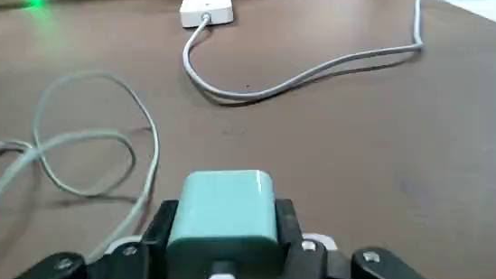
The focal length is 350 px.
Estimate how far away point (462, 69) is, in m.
0.373
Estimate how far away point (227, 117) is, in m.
0.334
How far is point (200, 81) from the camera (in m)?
0.375
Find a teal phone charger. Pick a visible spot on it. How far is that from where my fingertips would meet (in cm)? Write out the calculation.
Where the fingertips would meet: pixel (229, 214), depth ≈ 15.6 cm
Teal phone charger: pixel (224, 232), depth ≈ 12.2 cm
Ahead = object depth − fingertip depth = 12.2 − 15.6 = -3.4 cm
Right of the fingertips ≈ 0.0 cm
Down from the fingertips ≈ -0.5 cm
Straight-line distance = √(ahead² + right² + down²) = √((-3.4)² + 0.0² + (-0.5)²) = 3.4 cm
